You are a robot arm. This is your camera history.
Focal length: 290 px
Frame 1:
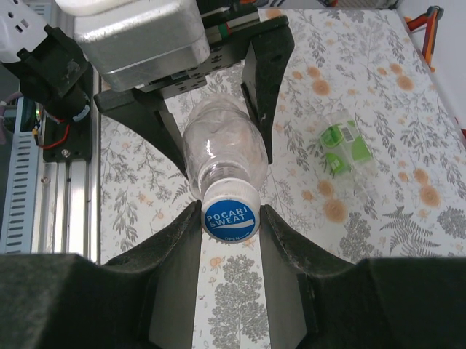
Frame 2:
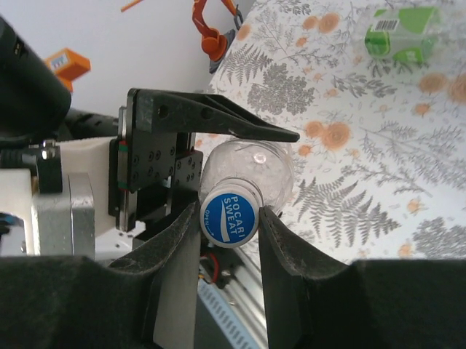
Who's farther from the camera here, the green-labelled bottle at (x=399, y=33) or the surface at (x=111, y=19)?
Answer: The surface at (x=111, y=19) is the more distant one.
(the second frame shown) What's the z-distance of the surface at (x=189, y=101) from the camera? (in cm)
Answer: I'd say 17.2 cm.
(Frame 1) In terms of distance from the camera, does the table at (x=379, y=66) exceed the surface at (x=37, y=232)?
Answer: Yep.
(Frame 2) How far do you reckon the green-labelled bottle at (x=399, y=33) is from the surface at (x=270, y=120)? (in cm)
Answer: About 24.6 cm, straight-line.
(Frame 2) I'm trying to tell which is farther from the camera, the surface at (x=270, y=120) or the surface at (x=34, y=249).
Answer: The surface at (x=270, y=120), by depth.
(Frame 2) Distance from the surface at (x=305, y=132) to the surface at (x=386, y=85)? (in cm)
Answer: 13.9 cm
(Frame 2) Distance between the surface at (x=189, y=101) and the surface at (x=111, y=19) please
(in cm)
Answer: I'd say 52.7 cm.
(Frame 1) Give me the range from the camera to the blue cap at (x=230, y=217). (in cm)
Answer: 13.5 cm or so.
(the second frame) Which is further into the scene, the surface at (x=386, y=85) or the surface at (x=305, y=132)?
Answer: The surface at (x=305, y=132), by depth.
